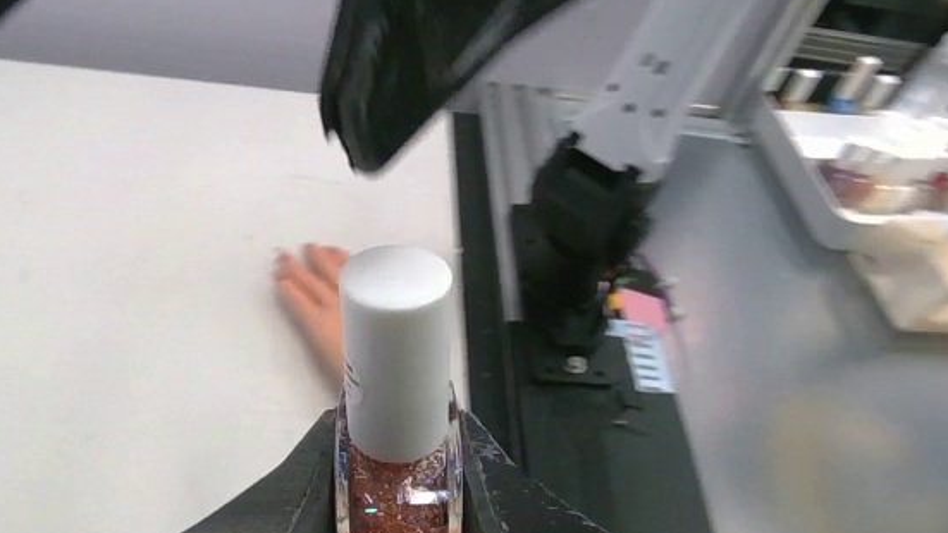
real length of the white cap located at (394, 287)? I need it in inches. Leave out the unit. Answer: 1.3
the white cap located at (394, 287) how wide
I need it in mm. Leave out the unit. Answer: 15
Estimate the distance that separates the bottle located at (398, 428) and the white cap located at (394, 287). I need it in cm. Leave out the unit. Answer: 2.4
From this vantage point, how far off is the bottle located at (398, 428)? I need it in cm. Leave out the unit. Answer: 10.3
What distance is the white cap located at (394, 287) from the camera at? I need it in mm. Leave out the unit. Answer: 92
